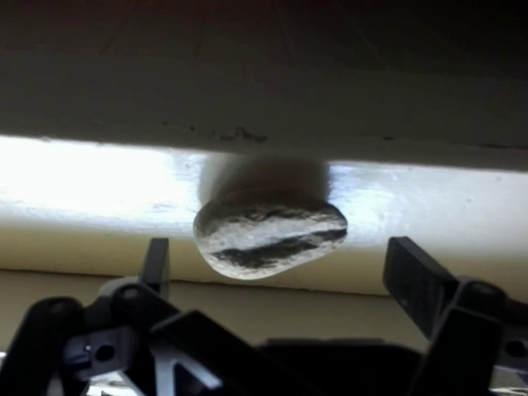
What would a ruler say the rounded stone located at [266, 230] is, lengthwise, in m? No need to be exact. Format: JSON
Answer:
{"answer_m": 0.06}
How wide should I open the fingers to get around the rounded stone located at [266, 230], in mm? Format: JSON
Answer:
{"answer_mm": 35}
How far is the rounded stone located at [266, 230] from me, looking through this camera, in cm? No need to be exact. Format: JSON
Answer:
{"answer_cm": 15}
